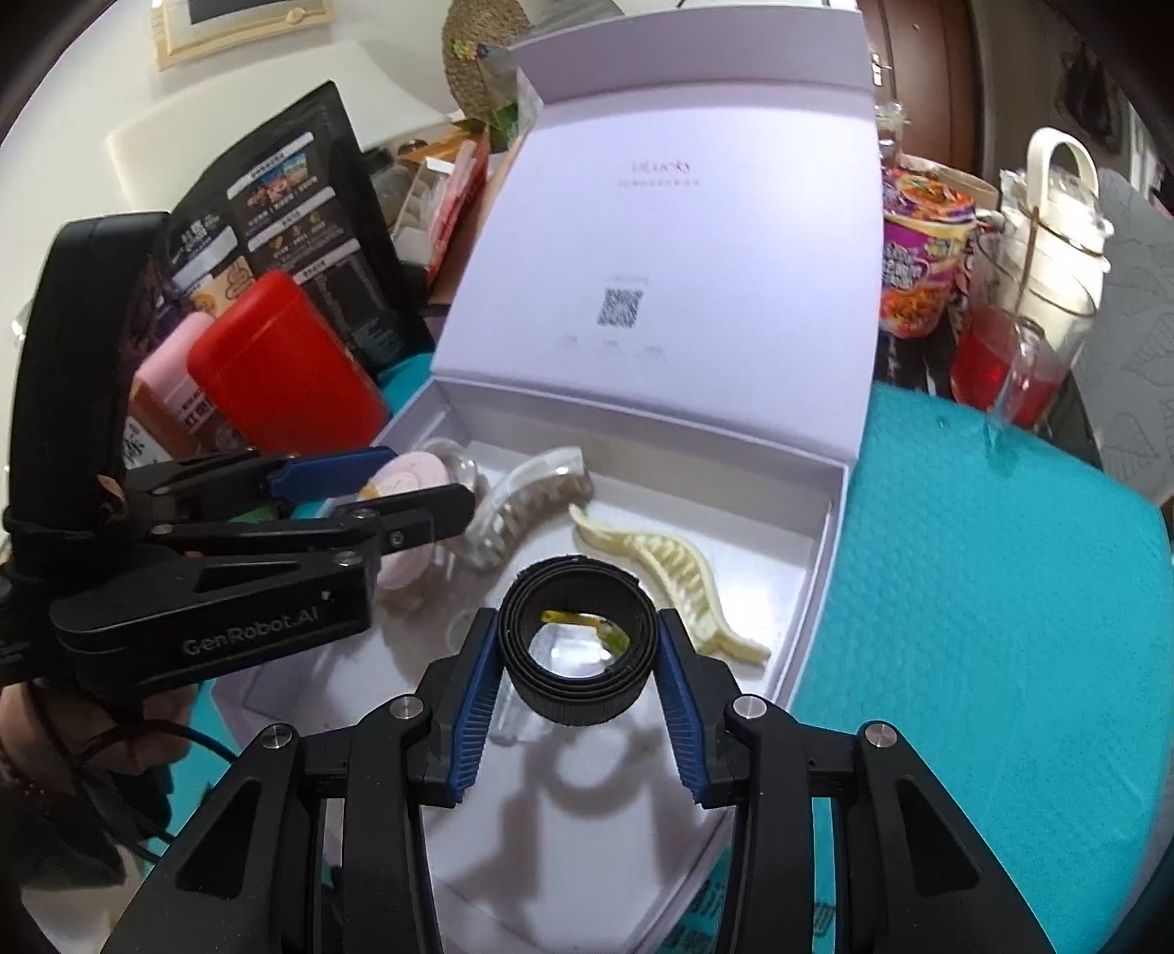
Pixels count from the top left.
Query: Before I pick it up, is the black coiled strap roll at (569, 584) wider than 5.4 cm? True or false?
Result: false
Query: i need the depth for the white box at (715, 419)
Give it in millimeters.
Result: 169 mm
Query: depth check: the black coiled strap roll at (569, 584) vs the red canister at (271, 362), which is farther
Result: the red canister
